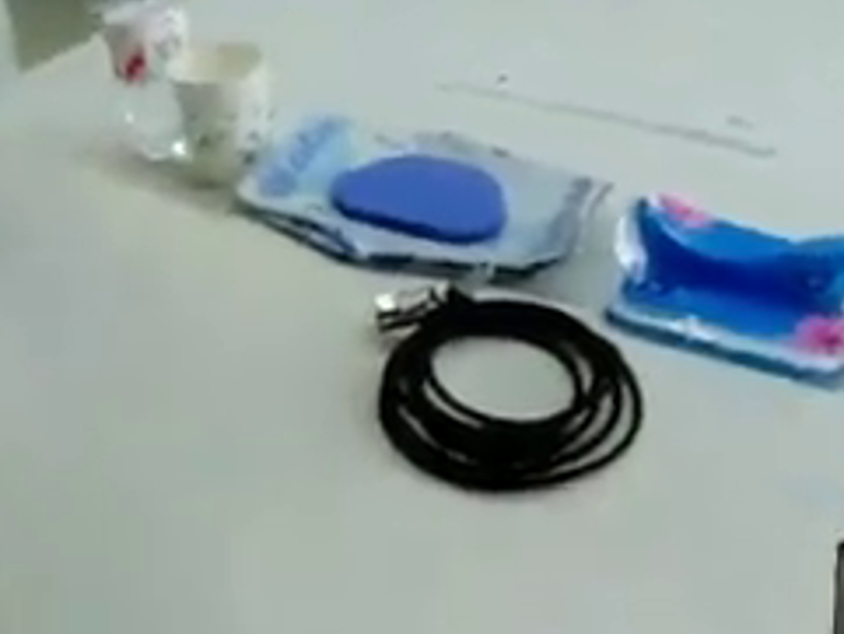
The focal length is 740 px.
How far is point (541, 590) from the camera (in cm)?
23.9
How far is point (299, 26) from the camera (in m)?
0.78
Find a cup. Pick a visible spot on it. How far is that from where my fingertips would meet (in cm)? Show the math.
Where the fingertips would meet: pixel (449, 520), depth ~ 12.8 cm
Cup: pixel (243, 117), depth ~ 46.7 cm
Ahead = object depth - fingertip depth = 46.7 - 12.8 = 33.9 cm
Right of the fingertips ~ -10.4 cm
Down from the fingertips ~ -12.0 cm
Total distance = sqrt(ahead**2 + right**2 + down**2) = sqrt(33.9**2 + (-10.4)**2 + (-12.0)**2) = 37.4 cm
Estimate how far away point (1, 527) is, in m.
0.27
